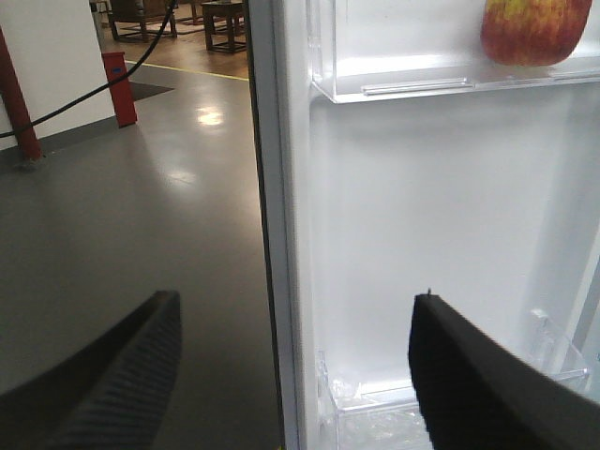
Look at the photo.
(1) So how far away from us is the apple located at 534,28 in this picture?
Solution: About 32.1 cm.
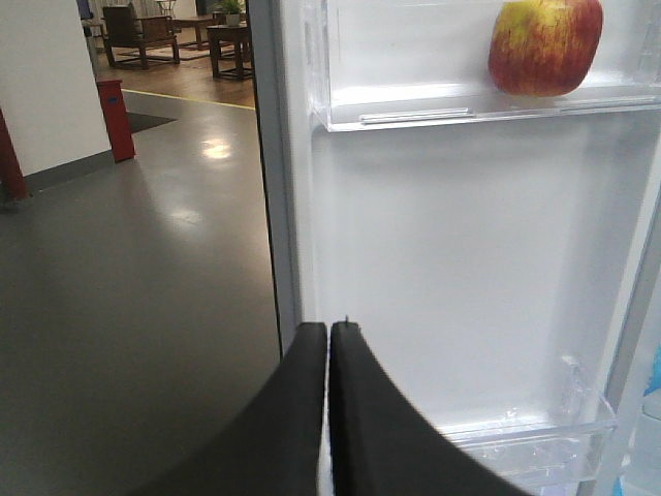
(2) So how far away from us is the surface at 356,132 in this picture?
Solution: About 40.8 cm.
